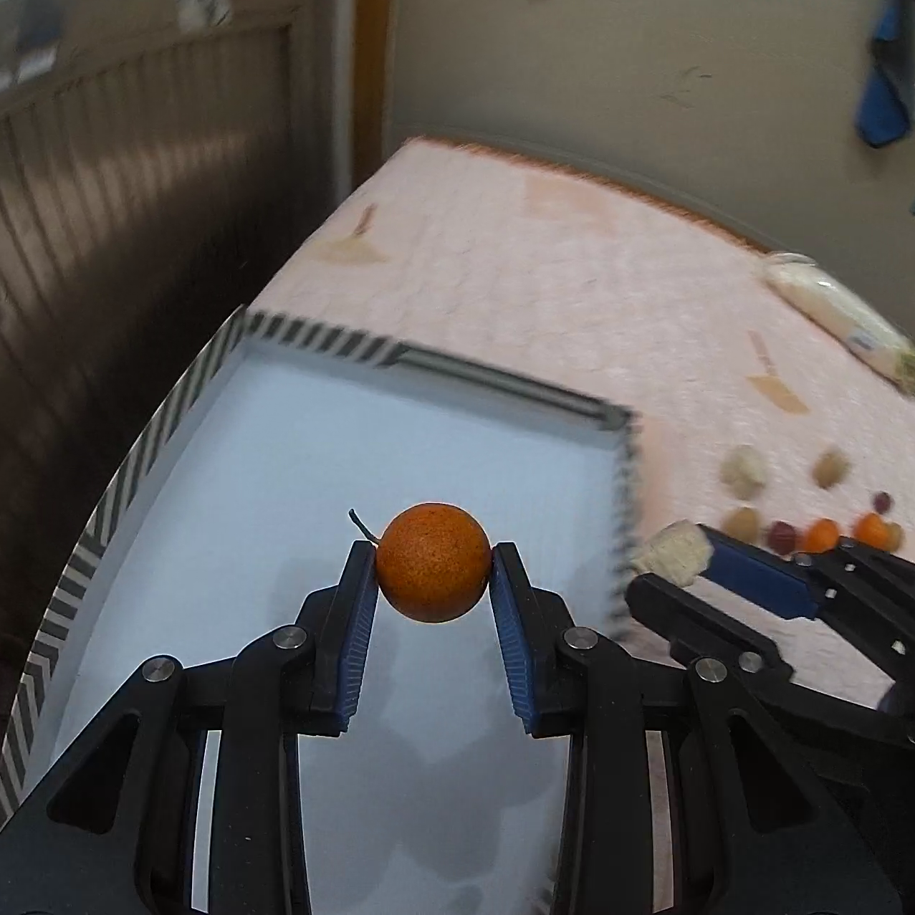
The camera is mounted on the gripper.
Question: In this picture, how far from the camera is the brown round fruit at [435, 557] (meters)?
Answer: Roughly 0.103 m.

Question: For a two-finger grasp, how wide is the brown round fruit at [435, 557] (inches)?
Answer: I'd put it at 1.1 in.

